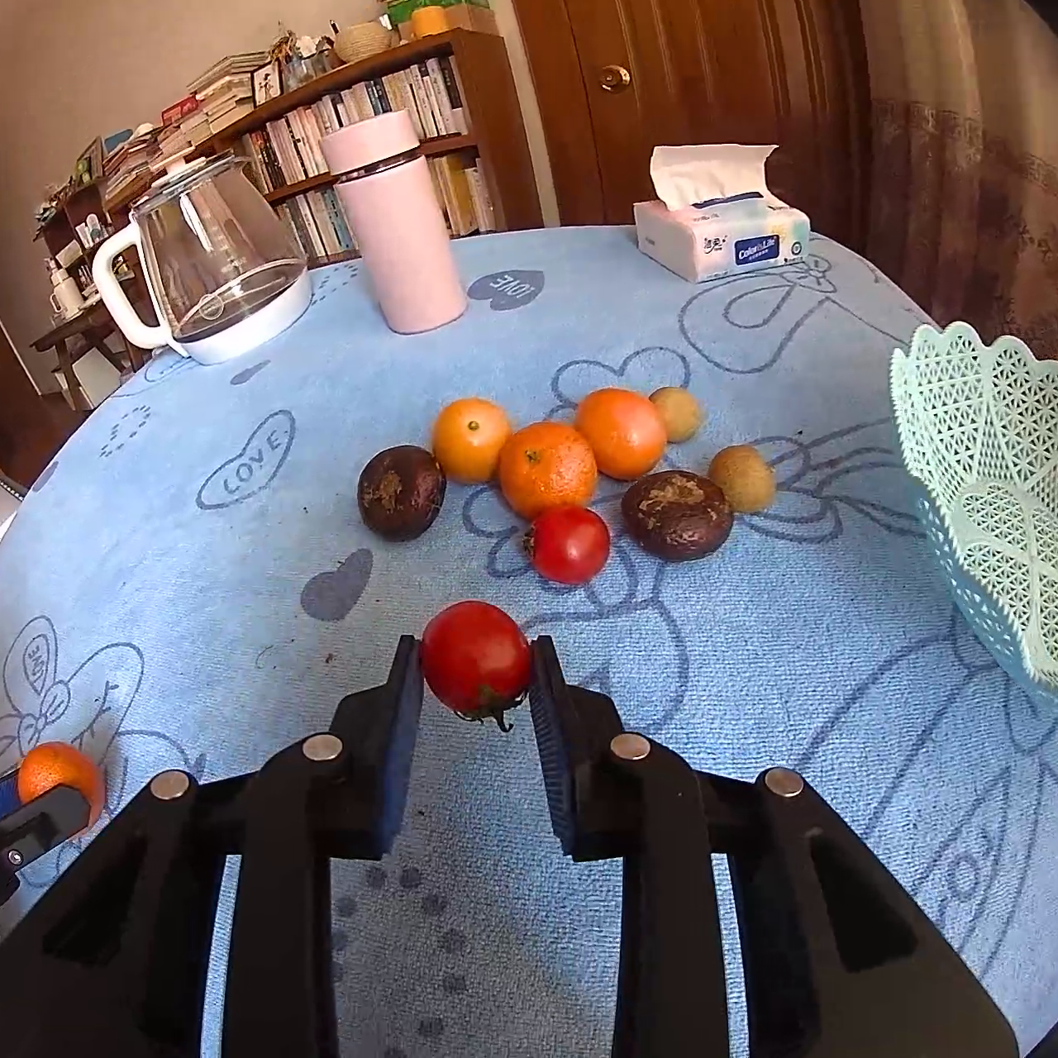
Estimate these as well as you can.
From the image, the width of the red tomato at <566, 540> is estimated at 3.0cm.
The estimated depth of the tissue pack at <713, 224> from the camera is 29.2cm.
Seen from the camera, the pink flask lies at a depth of 26.6cm.
